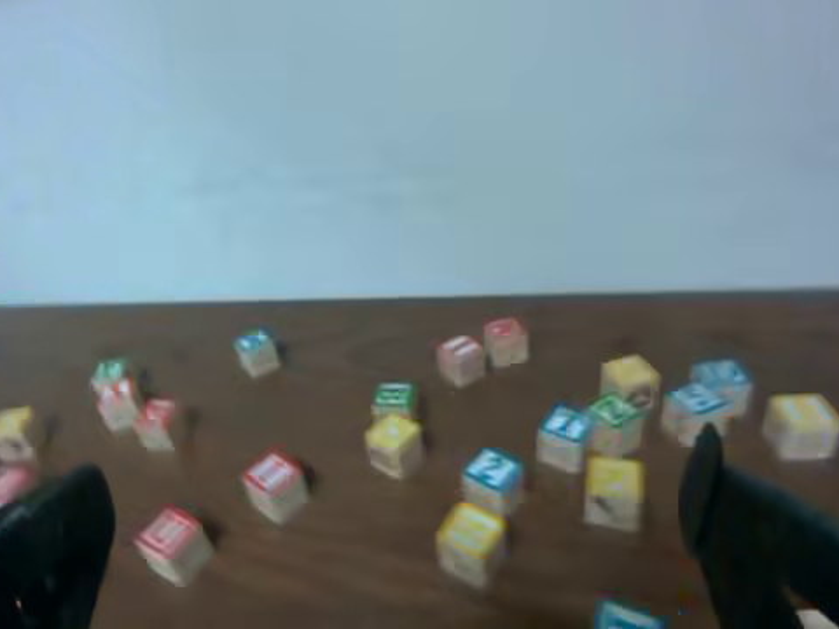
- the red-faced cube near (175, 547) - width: 0.042 m.
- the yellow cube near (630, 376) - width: 0.044 m.
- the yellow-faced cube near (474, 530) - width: 0.042 m.
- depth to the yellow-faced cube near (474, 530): 0.332 m.
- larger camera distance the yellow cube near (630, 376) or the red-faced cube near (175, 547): The yellow cube.
